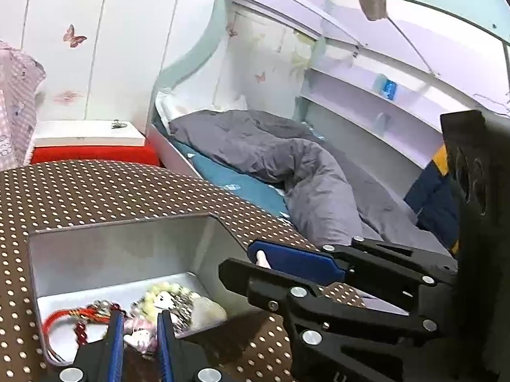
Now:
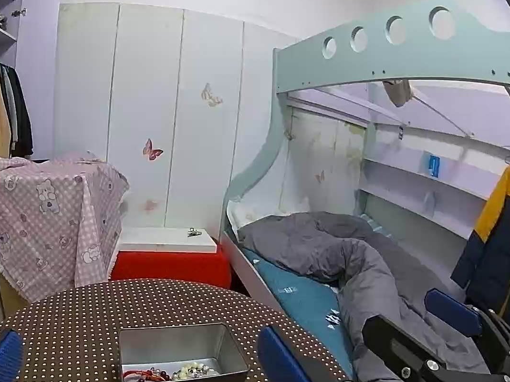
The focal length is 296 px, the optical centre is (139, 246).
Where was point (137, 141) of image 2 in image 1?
[58, 28]
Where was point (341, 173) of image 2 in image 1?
[283, 77]
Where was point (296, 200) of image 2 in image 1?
[231, 97]
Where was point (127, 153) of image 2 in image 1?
[46, 41]
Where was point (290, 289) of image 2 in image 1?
[232, 186]
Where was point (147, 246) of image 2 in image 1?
[66, 140]
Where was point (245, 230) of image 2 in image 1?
[177, 122]
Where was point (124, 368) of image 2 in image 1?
[47, 305]
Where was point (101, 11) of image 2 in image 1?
out of view
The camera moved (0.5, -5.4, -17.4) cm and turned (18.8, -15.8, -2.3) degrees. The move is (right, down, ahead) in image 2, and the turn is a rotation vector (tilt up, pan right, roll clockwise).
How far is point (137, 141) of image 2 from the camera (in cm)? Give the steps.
Match in image 1: (58, 28)
Lens distortion: too large to triangulate
Depth by eye: about 170.9 cm
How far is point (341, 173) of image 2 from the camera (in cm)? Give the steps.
Match in image 1: (283, 77)
Lens distortion: too large to triangulate
Depth by eye: about 175.5 cm
